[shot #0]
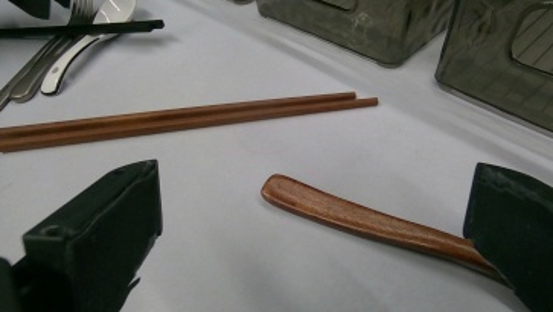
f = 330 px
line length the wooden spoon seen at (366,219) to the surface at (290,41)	17 cm
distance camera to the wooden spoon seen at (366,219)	15 cm
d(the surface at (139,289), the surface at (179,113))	11 cm
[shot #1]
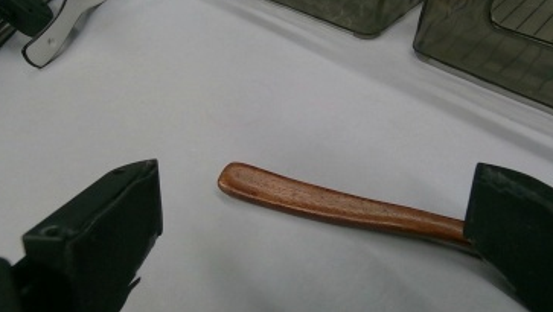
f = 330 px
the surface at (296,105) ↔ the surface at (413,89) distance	7 cm
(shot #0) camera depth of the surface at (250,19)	30 cm
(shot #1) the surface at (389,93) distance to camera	18 cm
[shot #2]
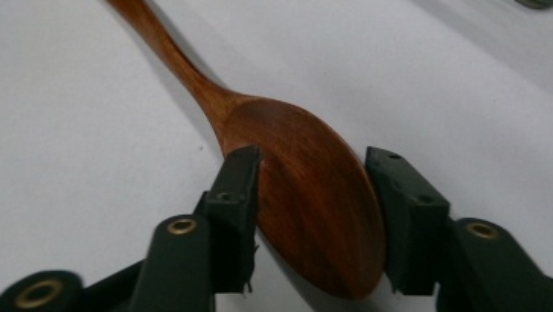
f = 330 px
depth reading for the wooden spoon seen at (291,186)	9 cm
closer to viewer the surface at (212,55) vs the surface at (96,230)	The surface at (96,230)
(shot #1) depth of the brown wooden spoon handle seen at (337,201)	14 cm
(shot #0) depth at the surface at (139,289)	15 cm
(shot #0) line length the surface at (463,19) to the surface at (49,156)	26 cm
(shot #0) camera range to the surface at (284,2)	26 cm
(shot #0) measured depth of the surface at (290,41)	26 cm
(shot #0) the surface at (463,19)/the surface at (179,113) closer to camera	The surface at (463,19)
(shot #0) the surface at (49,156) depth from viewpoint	21 cm
